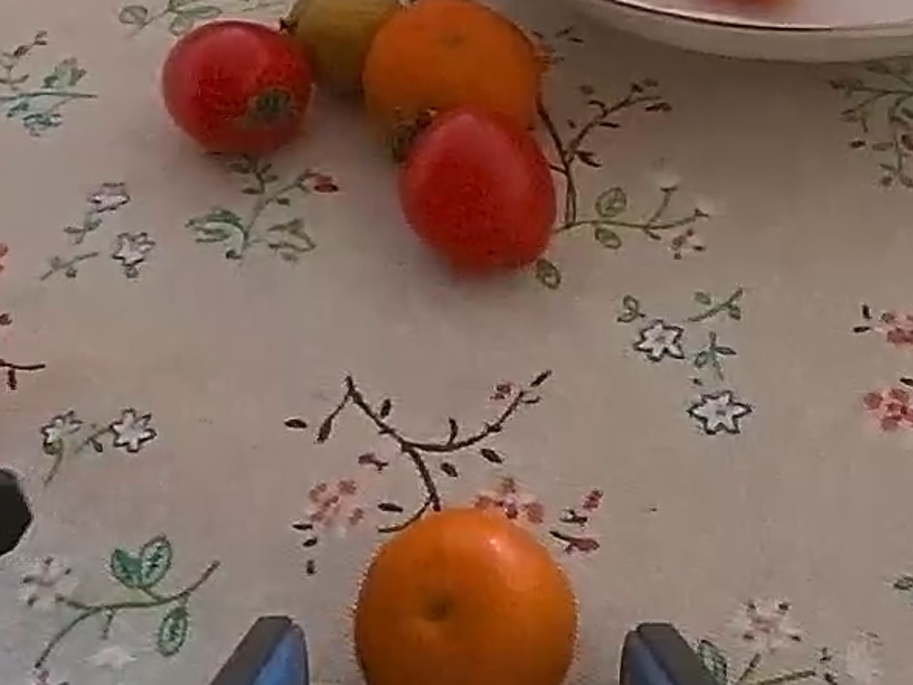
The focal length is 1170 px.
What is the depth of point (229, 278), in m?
0.226
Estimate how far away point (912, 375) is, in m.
0.194
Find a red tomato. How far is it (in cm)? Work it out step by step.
Location: (471, 180)
Edge pixels: (477, 109), (477, 269)
Apparent size = 269 − 109 = 160 px
Real size ≈ 2.9 cm
Depth = focal length × real size / apparent size = 1170 × 2.9 / 160 = 21.2 cm
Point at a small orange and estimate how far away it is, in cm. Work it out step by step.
Location: (463, 608)
Edge pixels: (354, 622), (576, 622)
Apparent size = 576 − 354 = 222 px
Real size ≈ 2.7 cm
Depth = focal length × real size / apparent size = 1170 × 2.7 / 222 = 14.2 cm
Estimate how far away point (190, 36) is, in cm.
23.8
